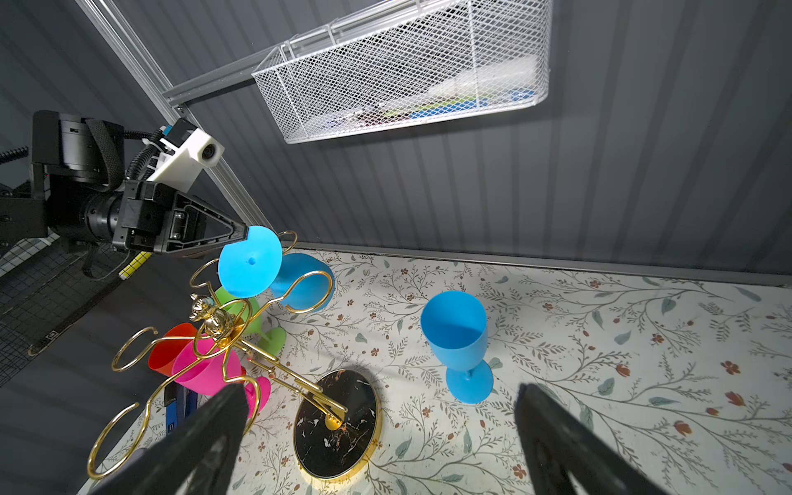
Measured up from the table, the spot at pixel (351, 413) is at 2.0 cm.
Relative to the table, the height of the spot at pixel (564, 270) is 0.0 cm.
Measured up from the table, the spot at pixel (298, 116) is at 38.8 cm.
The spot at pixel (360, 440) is 2.0 cm above the table.
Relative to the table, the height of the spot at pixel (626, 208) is 10.4 cm.
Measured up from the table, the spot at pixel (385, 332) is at 0.0 cm.
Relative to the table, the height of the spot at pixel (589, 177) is 16.5 cm.
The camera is 48.4 cm above the table.
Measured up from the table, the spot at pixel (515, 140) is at 24.1 cm.
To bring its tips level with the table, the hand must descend 38.9 cm.
